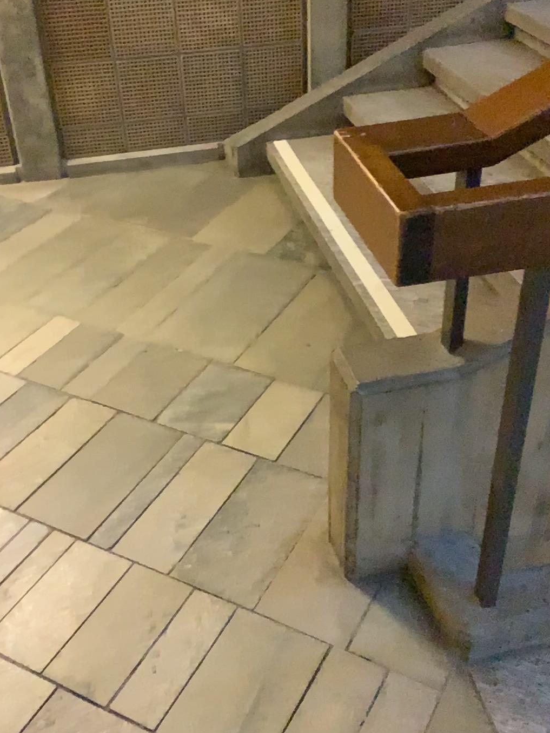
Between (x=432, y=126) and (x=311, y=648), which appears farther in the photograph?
(x=311, y=648)

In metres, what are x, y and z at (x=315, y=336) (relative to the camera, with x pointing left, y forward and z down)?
(-0.12, 2.53, -0.09)

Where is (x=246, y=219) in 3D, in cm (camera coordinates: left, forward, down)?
(11, 318, -55)

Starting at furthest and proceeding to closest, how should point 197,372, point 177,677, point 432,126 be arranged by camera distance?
1. point 197,372
2. point 177,677
3. point 432,126

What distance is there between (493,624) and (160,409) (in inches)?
40.7

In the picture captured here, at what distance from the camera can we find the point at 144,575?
184 centimetres

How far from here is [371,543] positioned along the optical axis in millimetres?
1746

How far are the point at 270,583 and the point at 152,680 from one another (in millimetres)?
311

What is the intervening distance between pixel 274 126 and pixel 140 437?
1.79 m

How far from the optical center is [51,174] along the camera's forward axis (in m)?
3.49

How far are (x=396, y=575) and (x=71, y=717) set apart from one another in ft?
2.23

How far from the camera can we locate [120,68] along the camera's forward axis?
3344mm

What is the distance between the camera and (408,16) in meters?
3.46

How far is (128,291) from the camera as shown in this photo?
2.78 meters

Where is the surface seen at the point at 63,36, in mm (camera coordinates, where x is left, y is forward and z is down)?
(804, 3228, -1254)

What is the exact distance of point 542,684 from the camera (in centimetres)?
160

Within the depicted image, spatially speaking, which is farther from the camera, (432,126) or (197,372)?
(197,372)

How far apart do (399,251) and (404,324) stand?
104cm

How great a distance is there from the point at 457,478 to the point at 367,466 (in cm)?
19

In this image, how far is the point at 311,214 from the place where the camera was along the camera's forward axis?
2.94 meters

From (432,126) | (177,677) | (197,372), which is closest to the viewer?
(432,126)

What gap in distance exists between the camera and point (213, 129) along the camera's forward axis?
357 cm
